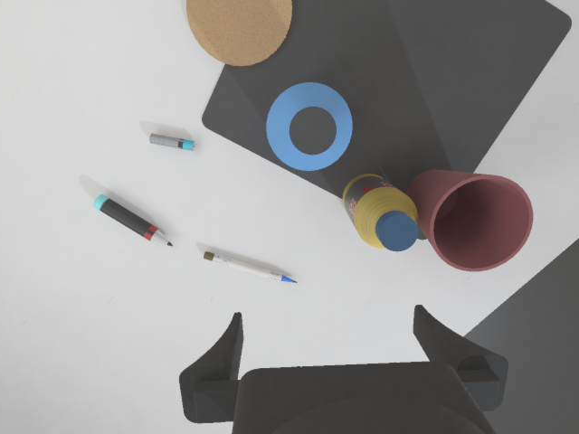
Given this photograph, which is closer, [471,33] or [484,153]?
[471,33]

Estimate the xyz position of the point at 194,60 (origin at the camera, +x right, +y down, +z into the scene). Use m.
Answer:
(-0.093, -0.154, 0.357)

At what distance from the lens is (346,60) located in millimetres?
356

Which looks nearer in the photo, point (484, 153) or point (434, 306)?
point (484, 153)

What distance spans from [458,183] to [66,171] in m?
0.384

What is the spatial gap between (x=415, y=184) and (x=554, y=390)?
1740 mm

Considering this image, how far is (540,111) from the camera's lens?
14.58 inches

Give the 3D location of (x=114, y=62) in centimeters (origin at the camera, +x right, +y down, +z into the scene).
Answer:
(-17.3, -15.2, 35.8)

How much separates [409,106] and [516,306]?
1.418m

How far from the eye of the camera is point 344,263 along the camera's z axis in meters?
0.417

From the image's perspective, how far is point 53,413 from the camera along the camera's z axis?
0.477 metres

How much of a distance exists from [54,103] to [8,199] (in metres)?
0.122

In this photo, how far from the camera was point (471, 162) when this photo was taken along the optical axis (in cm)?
38.3

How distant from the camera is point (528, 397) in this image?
1.578 meters

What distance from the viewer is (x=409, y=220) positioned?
0.278 meters

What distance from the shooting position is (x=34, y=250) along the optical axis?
0.413 m

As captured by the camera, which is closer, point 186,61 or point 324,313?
point 186,61
